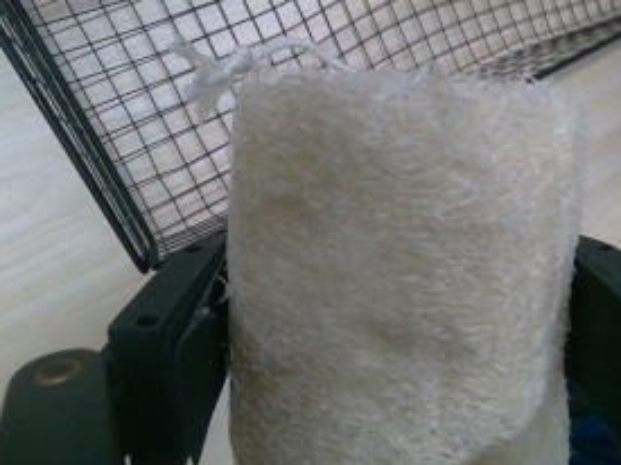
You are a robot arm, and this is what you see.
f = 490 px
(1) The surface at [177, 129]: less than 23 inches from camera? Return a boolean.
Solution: true
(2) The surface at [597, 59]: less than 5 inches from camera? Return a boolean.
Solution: false
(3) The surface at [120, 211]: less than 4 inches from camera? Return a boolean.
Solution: false
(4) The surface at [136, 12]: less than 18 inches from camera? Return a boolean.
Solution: true
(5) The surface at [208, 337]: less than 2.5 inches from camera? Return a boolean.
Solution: false
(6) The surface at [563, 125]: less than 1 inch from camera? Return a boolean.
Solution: false
